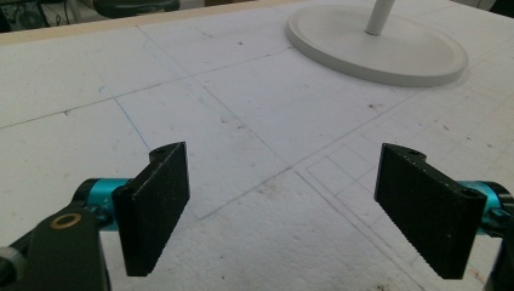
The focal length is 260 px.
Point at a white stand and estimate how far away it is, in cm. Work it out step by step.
Pixel: (409, 57)
Edge pixels: (292, 18), (467, 61)
Apparent size = √((467 - 292)² + (61 - 18)²) = 180 px
Actual size ≈ 20.2 cm
Depth = focal length · actual size / apparent size = 260 · 20.2 / 180 = 29.2 cm
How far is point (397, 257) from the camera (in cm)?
12.6
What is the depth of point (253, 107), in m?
0.203
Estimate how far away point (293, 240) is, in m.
0.127
